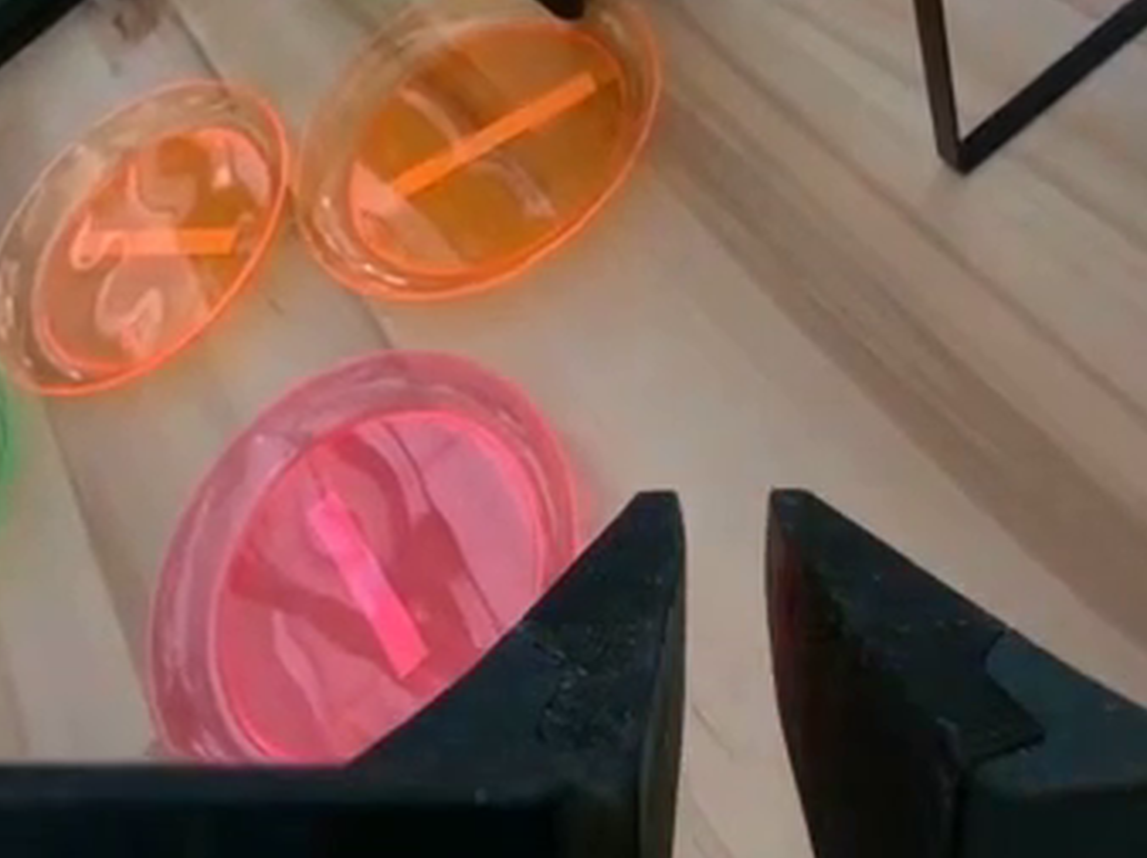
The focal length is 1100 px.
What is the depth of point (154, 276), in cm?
47.0
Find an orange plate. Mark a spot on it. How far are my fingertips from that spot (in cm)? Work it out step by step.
Where the fingertips would meet: pixel (736, 533), depth: about 10.9 cm
Orange plate: pixel (137, 239), depth: about 48.6 cm
Forward = object depth - fingertip depth = 48.6 - 10.9 = 37.7 cm
Right of the fingertips: about -22.9 cm
Down from the fingertips: about -6.6 cm
Distance = sqrt(forward^2 + right^2 + down^2) = sqrt(37.7^2 + (-22.9)^2 + (-6.6)^2) = 44.6 cm
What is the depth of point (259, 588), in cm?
37.4
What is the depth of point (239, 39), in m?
0.531
